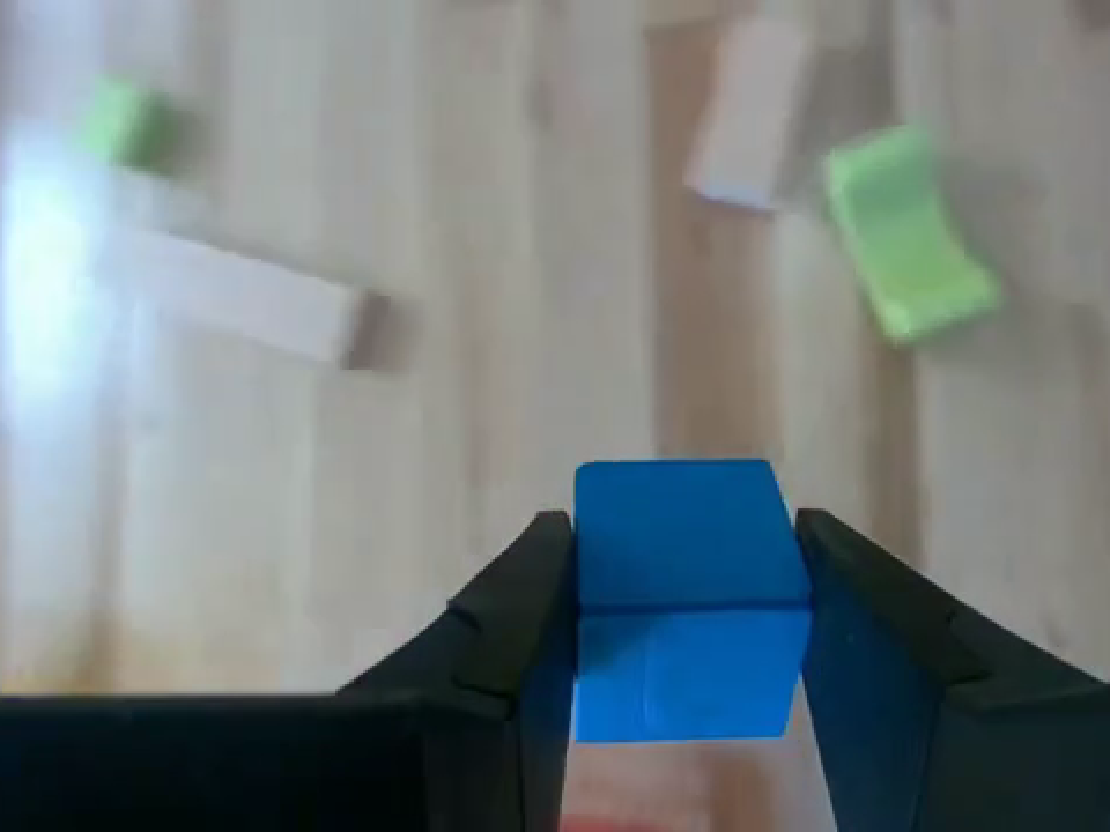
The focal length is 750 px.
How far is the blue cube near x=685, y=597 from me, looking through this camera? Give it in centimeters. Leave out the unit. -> 9.0
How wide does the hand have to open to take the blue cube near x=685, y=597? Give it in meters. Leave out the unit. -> 0.028
